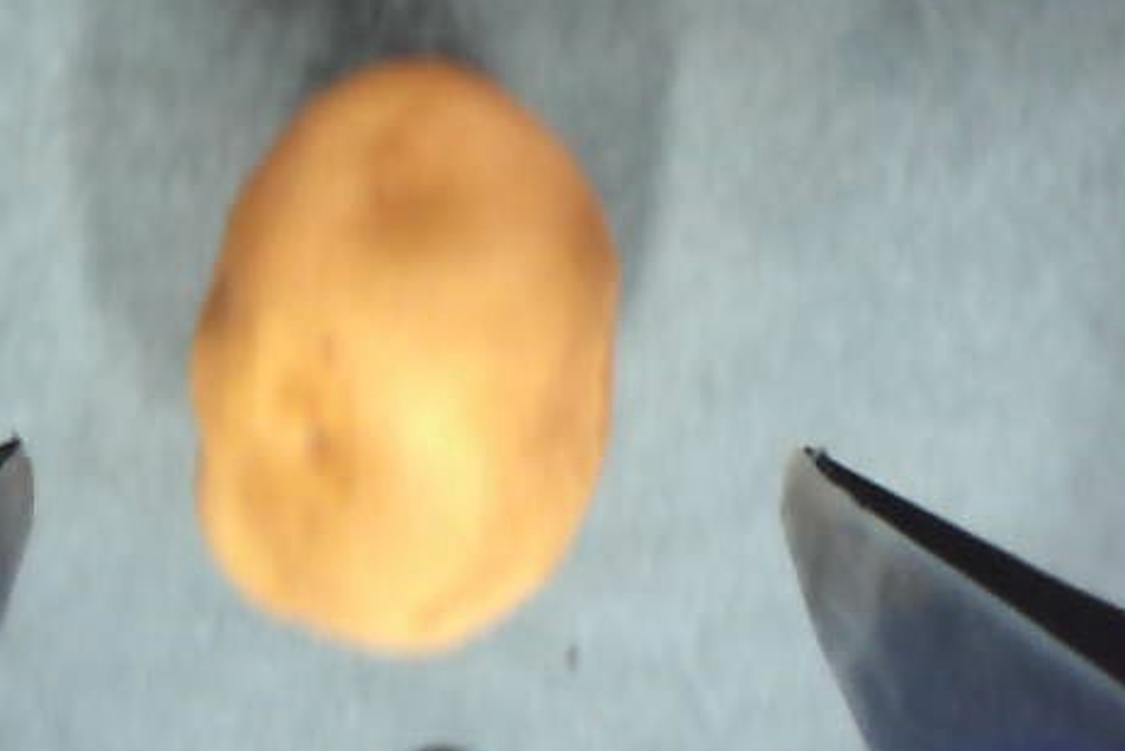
How wide is the potato at x=409, y=385, so I know how far to open the claw? Give it in mm. Roughly is fine. Maybe 62 millimeters.
Report the depth value at the potato at x=409, y=385. Give it in mm. Roughly is fine. Close to 139 millimeters.
